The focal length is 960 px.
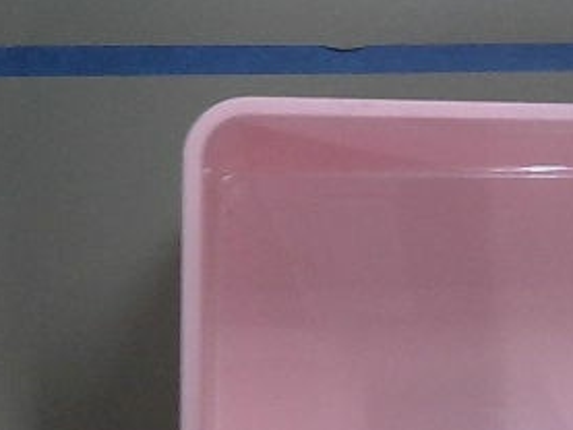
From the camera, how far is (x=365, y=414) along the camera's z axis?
0.327 m

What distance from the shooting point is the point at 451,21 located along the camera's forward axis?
0.341 meters

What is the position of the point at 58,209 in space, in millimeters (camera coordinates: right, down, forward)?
(-76, -2, 326)

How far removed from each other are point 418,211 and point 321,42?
6.9 cm

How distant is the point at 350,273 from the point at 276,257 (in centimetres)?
2.6

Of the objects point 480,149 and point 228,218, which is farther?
point 228,218

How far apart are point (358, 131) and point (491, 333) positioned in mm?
114

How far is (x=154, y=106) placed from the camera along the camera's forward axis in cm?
33.0

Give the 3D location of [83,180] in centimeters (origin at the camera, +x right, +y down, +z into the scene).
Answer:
(-6.8, -1.2, 32.7)

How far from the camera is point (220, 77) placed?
0.332 m

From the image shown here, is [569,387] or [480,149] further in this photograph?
[569,387]

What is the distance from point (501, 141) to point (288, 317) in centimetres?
9.9

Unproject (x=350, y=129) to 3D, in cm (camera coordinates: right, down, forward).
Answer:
(1.7, -2.2, 24.9)

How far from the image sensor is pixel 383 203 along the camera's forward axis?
331mm

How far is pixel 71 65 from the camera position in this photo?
12.91 inches

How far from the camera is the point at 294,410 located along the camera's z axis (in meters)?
0.325

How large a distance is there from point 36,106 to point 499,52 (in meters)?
0.163

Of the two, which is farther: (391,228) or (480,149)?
(391,228)

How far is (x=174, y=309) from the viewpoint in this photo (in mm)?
328

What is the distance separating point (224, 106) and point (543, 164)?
0.134 m

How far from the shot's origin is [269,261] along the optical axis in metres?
0.327
